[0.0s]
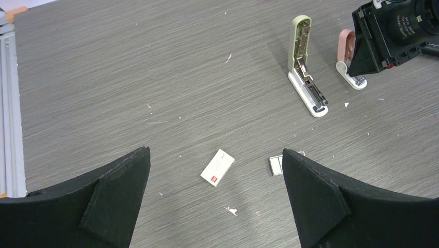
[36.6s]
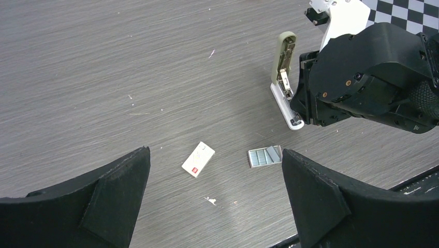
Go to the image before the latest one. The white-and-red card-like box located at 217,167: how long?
approximately 5.4 centimetres
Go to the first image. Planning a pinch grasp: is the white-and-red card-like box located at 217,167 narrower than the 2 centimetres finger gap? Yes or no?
no
